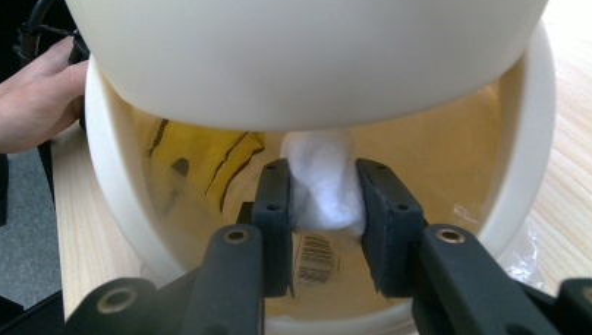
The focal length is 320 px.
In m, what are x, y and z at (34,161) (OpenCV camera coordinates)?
(-0.963, -0.022, 1.161)

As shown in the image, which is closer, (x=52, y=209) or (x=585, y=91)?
(x=585, y=91)

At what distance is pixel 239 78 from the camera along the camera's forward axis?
0.078 m

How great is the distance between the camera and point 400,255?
77 mm

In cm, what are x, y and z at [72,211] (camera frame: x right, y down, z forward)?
(-18.4, 3.6, 26.1)

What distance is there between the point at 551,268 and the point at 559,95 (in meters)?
0.154

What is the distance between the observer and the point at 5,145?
0.760 ft

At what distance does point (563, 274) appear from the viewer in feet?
0.648

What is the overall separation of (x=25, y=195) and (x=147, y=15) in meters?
1.358

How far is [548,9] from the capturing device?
32.4 centimetres

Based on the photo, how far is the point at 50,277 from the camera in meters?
0.924

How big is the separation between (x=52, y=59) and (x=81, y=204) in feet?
0.377

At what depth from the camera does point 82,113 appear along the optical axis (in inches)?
11.06

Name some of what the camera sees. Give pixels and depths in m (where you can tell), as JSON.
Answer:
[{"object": "barcode label", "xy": [315, 249]}, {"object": "white wad", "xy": [323, 177], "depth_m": 0.097}, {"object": "lid", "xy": [308, 56]}, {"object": "yellow wrapper", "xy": [205, 155]}]

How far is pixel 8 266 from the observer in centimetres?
95.1

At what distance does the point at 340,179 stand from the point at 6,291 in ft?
4.025

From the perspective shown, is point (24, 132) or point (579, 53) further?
point (579, 53)

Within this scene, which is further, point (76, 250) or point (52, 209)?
point (52, 209)
